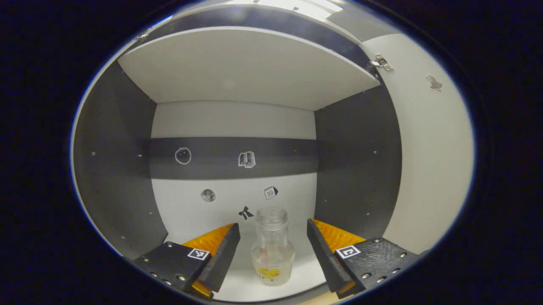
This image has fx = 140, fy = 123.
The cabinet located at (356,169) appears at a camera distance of 11 inches.
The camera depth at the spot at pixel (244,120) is 14 inches.
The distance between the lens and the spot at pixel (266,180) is 15 inches.
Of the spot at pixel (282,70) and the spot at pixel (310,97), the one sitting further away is the spot at pixel (310,97).
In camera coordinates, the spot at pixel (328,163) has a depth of 15 inches.
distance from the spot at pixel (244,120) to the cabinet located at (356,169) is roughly 13 inches
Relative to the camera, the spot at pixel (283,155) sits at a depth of 15 inches.
